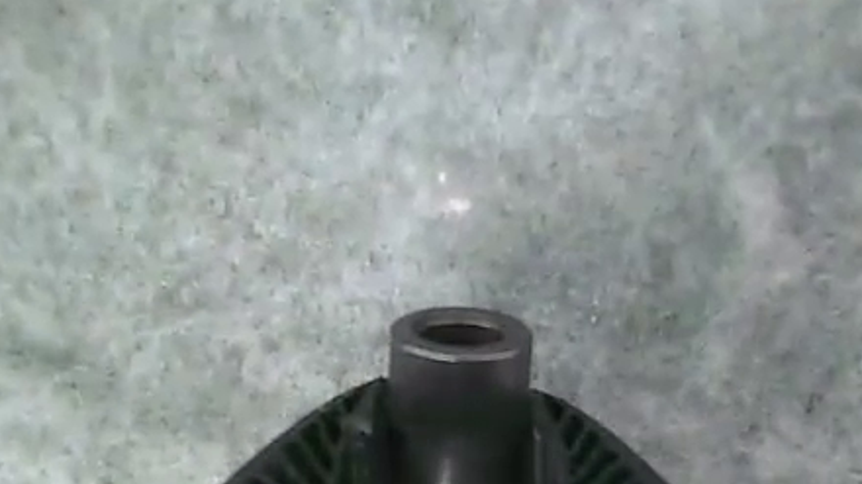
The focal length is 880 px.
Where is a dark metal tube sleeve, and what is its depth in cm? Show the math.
Pixel: (457, 392)
Endpoints: (395, 452), (520, 455)
Span in the image = sqrt((520 - 395)^2 + (455 - 452)^2) = 125 px
True span: about 1.7 cm
Distance from the camera = focal length * true span / span in the image = 880 * 1.7 / 125 = 12.0 cm
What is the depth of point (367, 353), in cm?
14.8
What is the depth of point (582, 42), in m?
0.15
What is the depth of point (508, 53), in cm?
14.7
